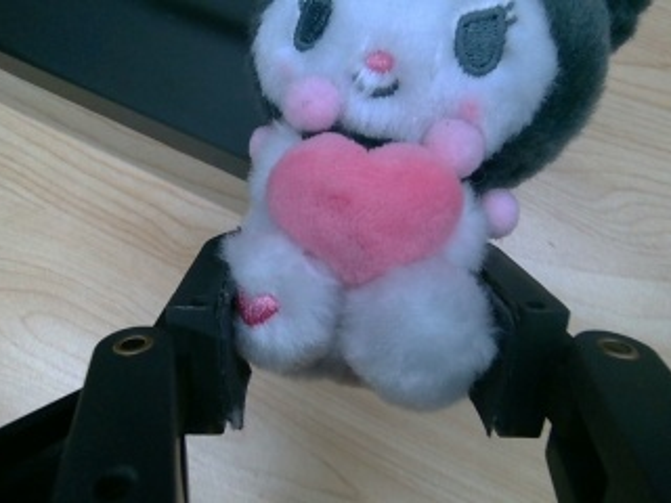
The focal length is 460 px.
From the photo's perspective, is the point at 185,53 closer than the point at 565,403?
No

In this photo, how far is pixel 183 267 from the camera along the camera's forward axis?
7.39 inches

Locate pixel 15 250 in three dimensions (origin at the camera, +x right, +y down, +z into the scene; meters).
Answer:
(-0.137, 0.000, 0.187)

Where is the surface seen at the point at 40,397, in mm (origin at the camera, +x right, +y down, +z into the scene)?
(-117, 58, 174)

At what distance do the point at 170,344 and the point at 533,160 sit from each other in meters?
0.066

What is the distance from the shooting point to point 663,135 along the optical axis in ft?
0.691

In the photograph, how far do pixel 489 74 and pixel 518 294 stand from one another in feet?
0.118

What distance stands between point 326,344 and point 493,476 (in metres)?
0.140

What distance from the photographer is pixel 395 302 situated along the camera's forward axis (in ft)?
0.224

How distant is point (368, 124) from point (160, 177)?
0.152 meters

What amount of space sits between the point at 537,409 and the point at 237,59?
19.2 centimetres

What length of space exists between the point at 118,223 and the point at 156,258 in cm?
2.4

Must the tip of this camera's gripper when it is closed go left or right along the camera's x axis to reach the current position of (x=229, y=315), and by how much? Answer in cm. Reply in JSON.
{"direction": "left", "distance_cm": 2.1}

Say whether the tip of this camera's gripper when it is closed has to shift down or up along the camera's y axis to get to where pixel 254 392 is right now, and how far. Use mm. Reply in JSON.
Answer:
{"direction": "down", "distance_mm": 49}

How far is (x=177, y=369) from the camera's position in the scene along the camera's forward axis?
2.61 inches

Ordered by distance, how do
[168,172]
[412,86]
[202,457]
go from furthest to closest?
[168,172], [202,457], [412,86]

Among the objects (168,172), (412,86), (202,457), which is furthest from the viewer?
(168,172)

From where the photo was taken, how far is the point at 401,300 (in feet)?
0.223

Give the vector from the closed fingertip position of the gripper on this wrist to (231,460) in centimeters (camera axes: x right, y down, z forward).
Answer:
(-4.2, 7.4, 5.9)

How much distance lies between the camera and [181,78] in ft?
0.676

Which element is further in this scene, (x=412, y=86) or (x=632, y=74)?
(x=632, y=74)

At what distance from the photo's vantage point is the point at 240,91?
8.13 inches

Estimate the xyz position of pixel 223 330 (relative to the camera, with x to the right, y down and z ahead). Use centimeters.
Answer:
(-1.9, 1.3, 7.5)

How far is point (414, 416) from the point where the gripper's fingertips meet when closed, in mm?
92

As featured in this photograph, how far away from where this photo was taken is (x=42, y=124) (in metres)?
0.200

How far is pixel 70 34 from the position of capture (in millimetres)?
209

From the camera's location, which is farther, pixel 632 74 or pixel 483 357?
pixel 632 74
